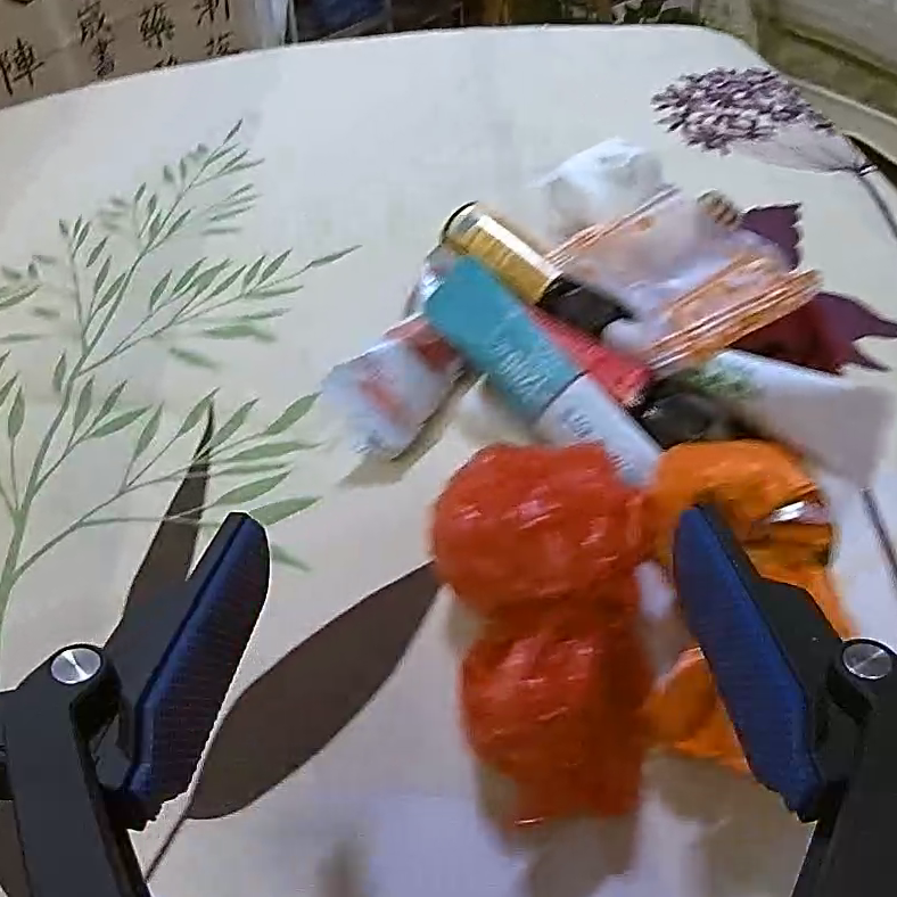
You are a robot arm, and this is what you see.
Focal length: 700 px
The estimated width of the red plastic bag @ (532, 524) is 4.3 centimeters.
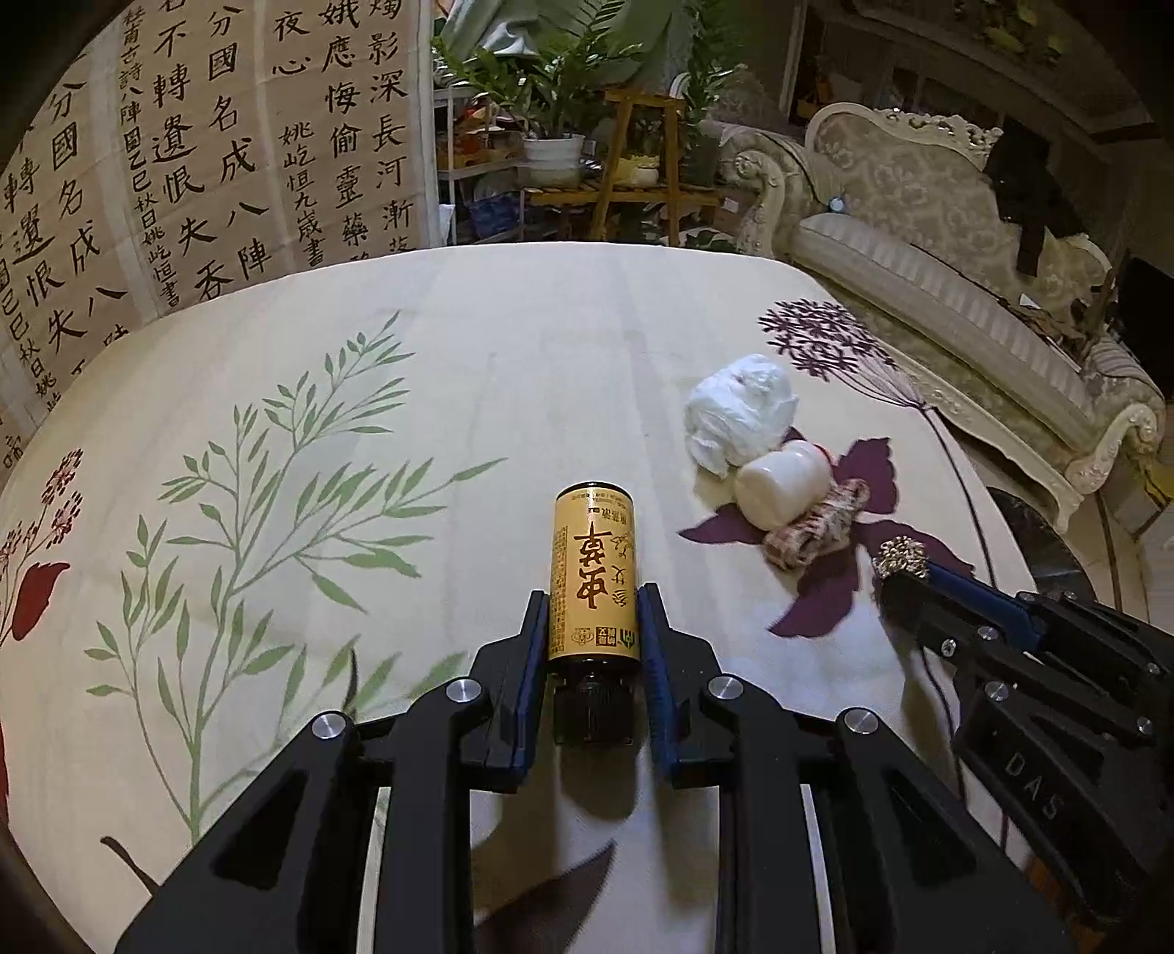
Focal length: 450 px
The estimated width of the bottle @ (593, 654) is 2.1 centimeters.
